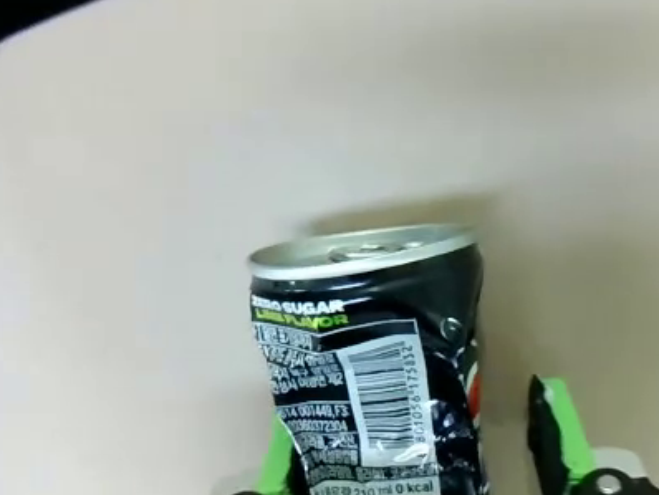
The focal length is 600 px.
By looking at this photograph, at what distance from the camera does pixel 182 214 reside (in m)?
0.168

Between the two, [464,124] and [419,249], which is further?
[464,124]

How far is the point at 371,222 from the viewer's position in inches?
6.17

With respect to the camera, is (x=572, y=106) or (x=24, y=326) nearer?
(x=572, y=106)

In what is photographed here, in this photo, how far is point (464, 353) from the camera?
0.117 m

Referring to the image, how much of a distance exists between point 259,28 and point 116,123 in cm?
5.0

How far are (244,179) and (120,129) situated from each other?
0.042 metres

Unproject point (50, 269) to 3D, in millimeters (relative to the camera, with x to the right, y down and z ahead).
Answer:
(-91, 6, 182)

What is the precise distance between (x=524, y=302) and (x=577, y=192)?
0.104 ft

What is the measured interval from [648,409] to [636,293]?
0.113 feet

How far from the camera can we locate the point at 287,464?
125mm

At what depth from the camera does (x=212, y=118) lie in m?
0.162

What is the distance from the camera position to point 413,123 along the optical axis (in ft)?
0.492

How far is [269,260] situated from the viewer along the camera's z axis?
0.124 metres

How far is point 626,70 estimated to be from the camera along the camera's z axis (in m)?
0.136

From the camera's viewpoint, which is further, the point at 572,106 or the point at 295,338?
the point at 572,106

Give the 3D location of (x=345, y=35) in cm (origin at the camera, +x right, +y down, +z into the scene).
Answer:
(0.3, -5.5, 15.0)

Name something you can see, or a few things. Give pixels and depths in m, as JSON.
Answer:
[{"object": "black can", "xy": [386, 436], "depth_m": 0.119}, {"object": "table", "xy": [72, 287], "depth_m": 0.181}]
